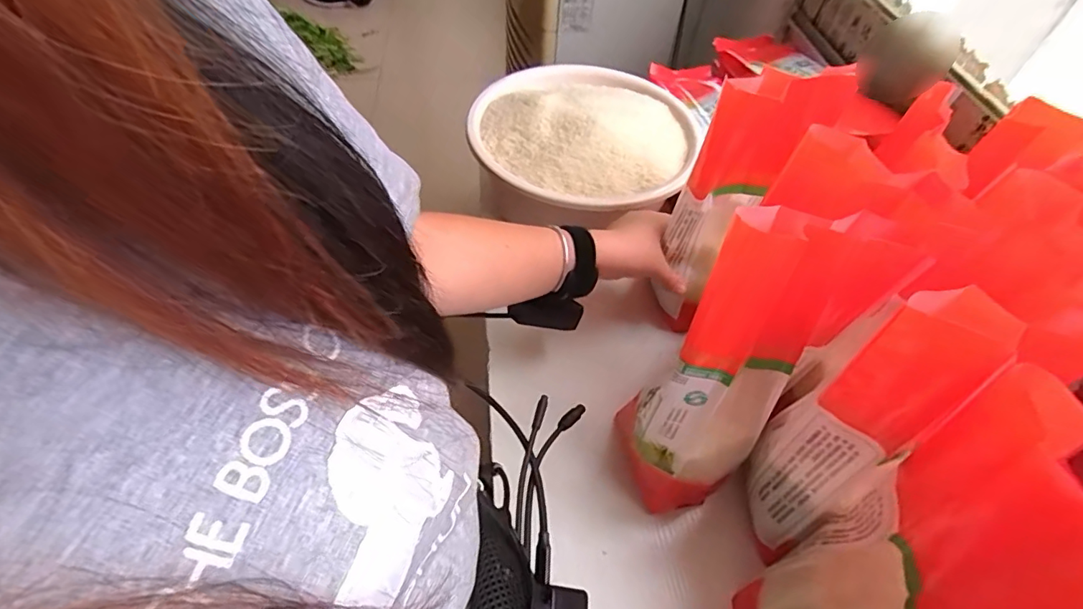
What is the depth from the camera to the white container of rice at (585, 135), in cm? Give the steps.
Edges: (466, 134), (705, 134)
Physical span across the line of sight ≈ 27.6 cm
Span in pixels = 705 - 466 = 239 px
Focal length ≈ 520 px
Depth = focal length × physical span / span in pixels = 520 × 27.6 / 239 = 60.1 cm
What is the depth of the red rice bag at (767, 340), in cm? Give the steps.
Edges: (896, 223), (640, 493)
Physical span across the line of sight ≈ 26.6 cm
Span in pixels = √((896 - 640)² + (493 - 223)²) = 372 px
Depth = focal length × physical span / span in pixels = 520 × 26.6 / 372 = 37.2 cm
